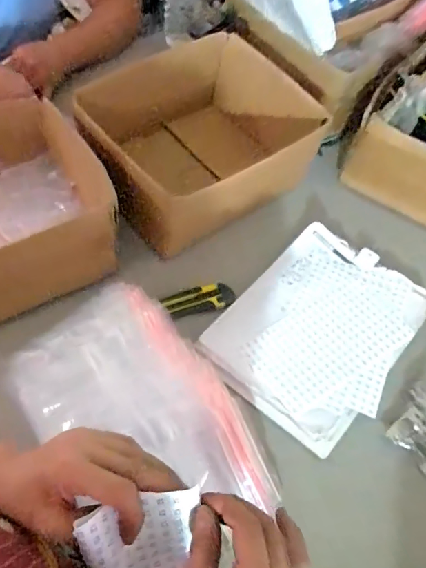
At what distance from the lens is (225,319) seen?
639 millimetres

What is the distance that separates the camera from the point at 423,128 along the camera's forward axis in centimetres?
74.3

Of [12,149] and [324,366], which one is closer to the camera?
[324,366]

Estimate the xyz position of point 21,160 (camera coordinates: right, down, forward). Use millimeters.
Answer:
(-308, -181, 708)

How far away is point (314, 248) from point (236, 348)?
223 millimetres

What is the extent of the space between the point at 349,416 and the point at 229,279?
288 mm

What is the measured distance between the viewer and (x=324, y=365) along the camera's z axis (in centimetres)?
62.7

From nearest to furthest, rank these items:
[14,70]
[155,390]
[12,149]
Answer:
[155,390]
[12,149]
[14,70]

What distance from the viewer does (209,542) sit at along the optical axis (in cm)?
28.2

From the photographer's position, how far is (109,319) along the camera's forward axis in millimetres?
586

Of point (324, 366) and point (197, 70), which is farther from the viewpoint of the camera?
point (197, 70)

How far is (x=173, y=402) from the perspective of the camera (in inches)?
20.36

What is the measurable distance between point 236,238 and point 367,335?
25.6 centimetres

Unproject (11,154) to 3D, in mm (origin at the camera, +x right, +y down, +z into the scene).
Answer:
(-319, -188, 698)

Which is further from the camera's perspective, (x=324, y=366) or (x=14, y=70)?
(x=14, y=70)

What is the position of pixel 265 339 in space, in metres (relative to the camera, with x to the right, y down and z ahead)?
(0.068, 0.091, 0.631)

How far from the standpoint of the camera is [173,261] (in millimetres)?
721

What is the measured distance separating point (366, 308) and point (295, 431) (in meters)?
0.23

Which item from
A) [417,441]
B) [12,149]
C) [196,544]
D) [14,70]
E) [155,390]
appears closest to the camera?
[196,544]

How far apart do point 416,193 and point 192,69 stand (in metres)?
0.42

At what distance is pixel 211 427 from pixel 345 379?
0.22 metres

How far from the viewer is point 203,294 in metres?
0.66

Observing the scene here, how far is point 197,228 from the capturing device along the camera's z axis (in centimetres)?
67.5
